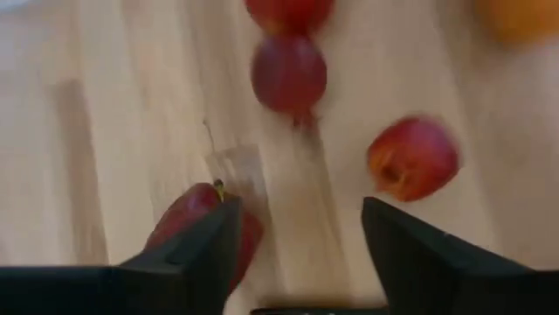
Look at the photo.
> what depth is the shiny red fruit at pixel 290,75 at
About 0.150 m
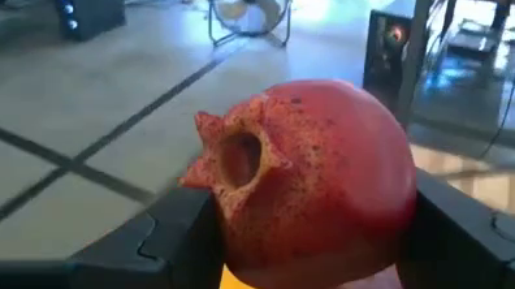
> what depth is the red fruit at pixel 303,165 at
About 0.076 m
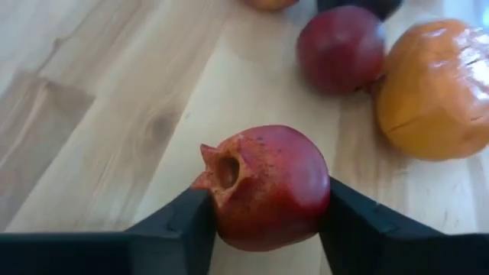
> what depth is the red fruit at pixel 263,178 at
About 0.078 m
